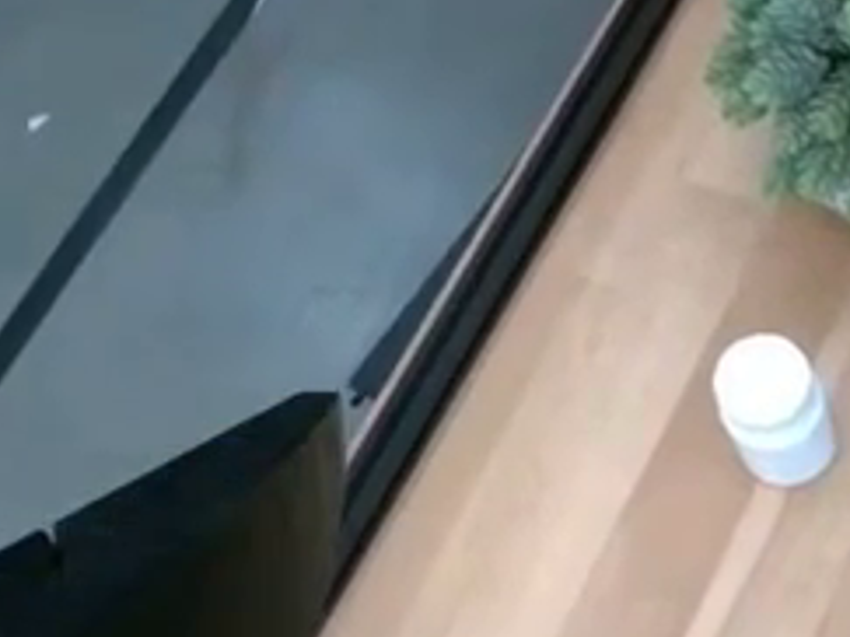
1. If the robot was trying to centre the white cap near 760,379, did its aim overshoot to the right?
no
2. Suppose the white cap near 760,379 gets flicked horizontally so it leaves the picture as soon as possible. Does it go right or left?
right
